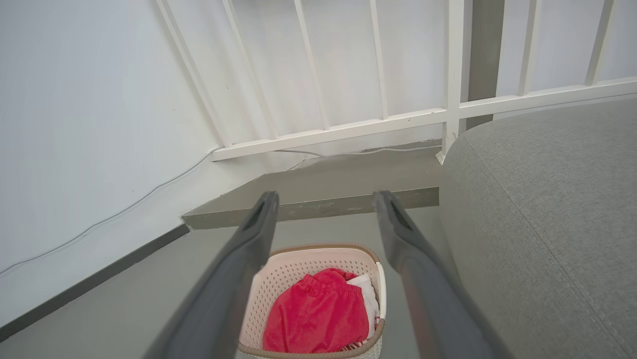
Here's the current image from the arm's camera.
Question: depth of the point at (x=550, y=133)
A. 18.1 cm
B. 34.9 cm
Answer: B

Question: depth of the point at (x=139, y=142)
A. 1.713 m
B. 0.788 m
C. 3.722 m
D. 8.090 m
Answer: B

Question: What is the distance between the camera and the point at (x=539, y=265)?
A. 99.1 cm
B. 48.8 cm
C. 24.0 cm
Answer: C

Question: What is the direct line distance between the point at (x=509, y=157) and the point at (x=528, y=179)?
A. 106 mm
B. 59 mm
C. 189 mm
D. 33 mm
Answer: B

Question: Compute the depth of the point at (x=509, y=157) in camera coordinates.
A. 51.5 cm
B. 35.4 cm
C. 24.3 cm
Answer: B

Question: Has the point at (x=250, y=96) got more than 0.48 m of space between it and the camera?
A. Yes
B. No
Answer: A

